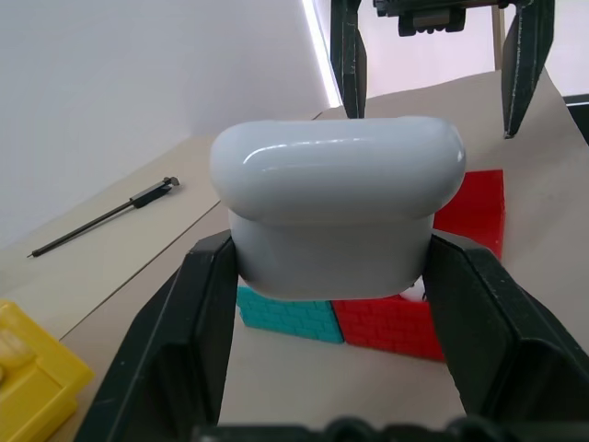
[request] How wide must the gripper open to fit around the small glossy white rounded case? I need it in centimetres. Answer in a sentence.
[reply] A gripper closing on the small glossy white rounded case needs an opening of about 4.5 cm.
